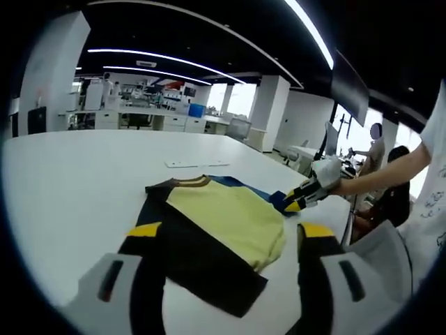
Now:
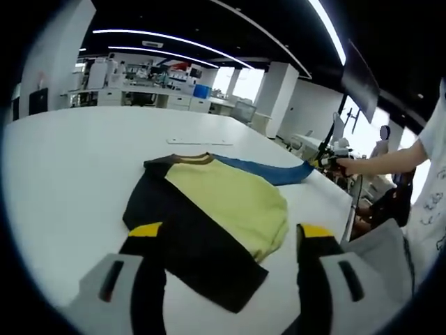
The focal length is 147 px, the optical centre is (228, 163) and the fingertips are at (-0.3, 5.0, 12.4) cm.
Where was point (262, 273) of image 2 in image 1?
[261, 281]
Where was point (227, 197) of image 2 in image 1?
[225, 215]
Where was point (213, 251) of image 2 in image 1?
[214, 263]
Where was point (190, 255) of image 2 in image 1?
[193, 268]
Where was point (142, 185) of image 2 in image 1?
[145, 210]
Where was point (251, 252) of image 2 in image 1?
[250, 263]
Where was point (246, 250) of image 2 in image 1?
[245, 262]
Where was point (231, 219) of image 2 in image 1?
[229, 235]
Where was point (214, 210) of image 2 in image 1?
[213, 227]
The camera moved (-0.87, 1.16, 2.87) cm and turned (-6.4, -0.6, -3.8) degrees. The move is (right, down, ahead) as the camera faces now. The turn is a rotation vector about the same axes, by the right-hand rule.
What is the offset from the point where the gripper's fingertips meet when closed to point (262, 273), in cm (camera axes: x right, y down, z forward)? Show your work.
Same point in image 1: (261, 281)
Lens distortion: too large to triangulate
Depth by eye: about 17.4 cm
Right of the camera: about 5.1 cm
Down from the camera: about 16.8 cm
From the fingertips = (right, down, depth) - fingertips = (5.1, 16.8, 17.4) - (-0.3, 5.0, 12.4) = (5.4, 11.8, 5.0) cm
Would closing now pinch that exact spot? no
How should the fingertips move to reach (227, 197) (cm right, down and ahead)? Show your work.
Same point in image 1: (225, 215)
Lens distortion: small
With the camera's turn undone = (225, 215) rotated by (6.4, 0.6, 3.8) degrees = (224, 197)
Parallax in x = 224 - 227 = -3 px, too small to triangulate
Depth by eye: about 32.9 cm
Right of the camera = (x - centre x) * depth / focal length = (227 - 228) * 32.9 / 147 = -0.2 cm
Down from the camera = (y - centre y) * depth / focal length = (197 - 163) * 32.9 / 147 = 7.6 cm
From the fingertips = (right, down, depth) - fingertips = (-0.2, 7.6, 32.9) - (-0.3, 5.0, 12.4) = (0.1, 2.6, 20.5) cm
Would closing now pinch that exact spot? no
